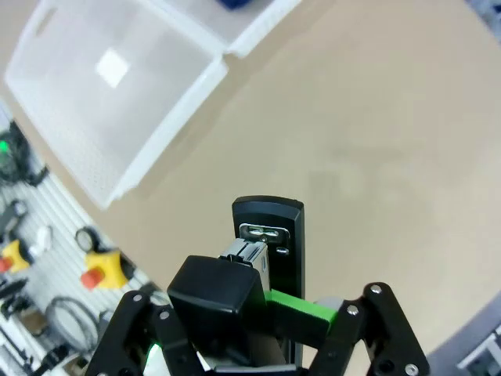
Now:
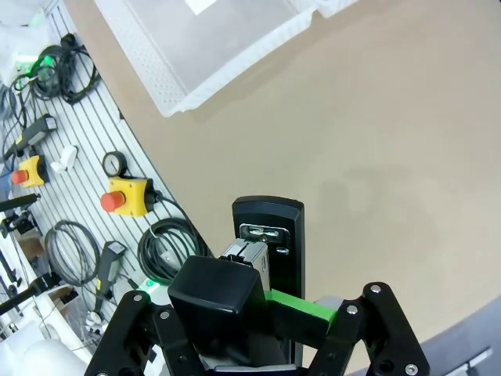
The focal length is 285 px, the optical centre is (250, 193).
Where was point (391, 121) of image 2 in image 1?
[338, 153]
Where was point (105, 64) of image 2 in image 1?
[47, 152]
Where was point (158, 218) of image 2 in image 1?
[141, 283]
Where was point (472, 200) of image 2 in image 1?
[448, 210]
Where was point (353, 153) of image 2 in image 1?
[304, 197]
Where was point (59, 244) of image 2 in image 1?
[59, 318]
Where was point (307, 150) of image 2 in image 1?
hidden
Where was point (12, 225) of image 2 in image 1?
[11, 309]
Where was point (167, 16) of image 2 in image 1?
[90, 92]
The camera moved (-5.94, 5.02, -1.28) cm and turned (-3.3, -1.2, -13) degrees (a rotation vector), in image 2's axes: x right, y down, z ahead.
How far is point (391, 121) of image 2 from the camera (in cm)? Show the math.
Same point in image 1: (338, 153)
Lens distortion: too large to triangulate
Estimated depth ~ 31.8 cm
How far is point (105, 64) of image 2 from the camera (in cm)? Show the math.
Same point in image 1: (47, 152)
Lens distortion: too large to triangulate
Estimated depth ~ 39.6 cm
